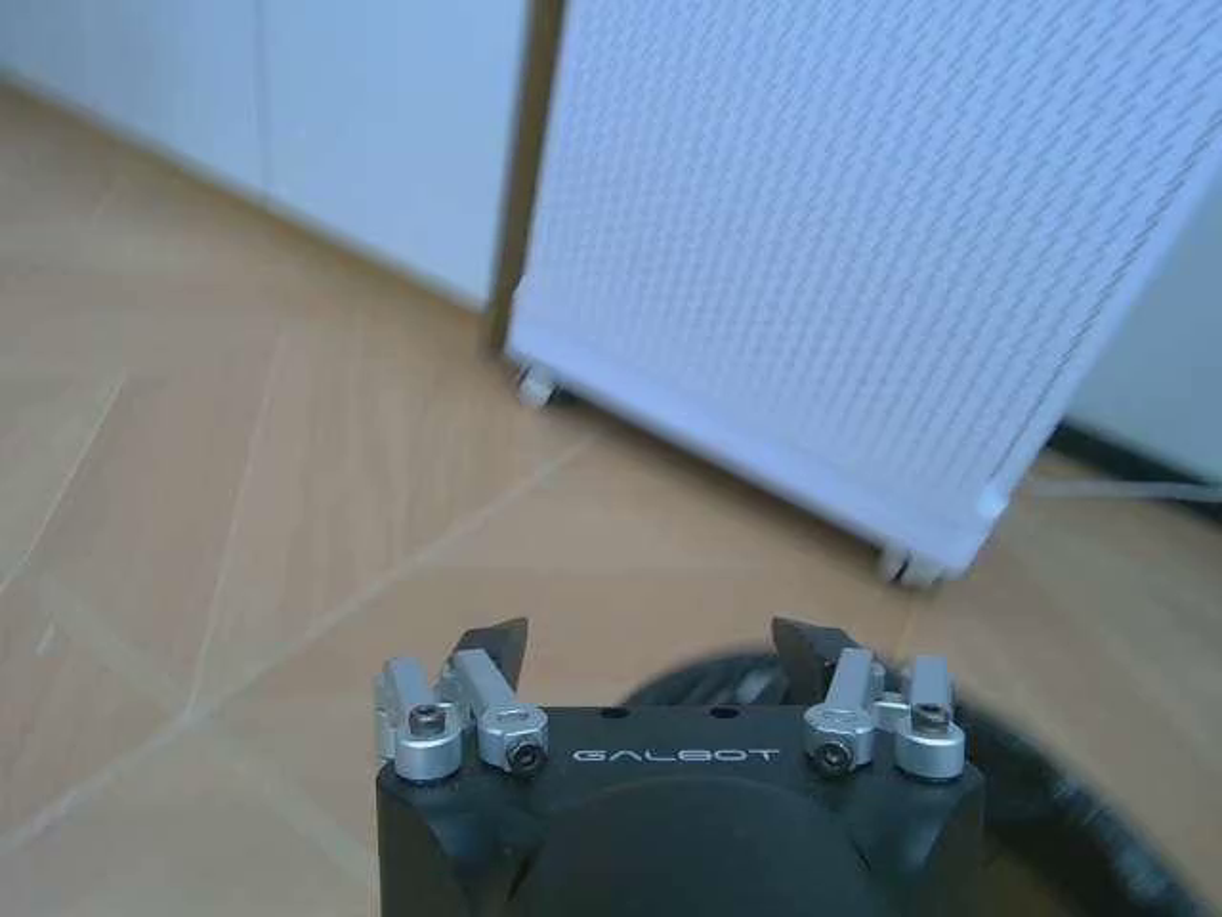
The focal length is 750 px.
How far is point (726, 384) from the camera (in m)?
0.76
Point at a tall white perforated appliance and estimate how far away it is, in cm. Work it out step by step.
Location: (846, 237)
Endpoints: (520, 287), (1140, 287)
Apparent size = 1140 - 520 = 620 px
Actual size: about 57.5 cm
Depth = focal length * actual size / apparent size = 750 * 57.5 / 620 = 69.6 cm
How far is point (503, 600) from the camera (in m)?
0.64
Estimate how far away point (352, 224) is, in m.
0.98
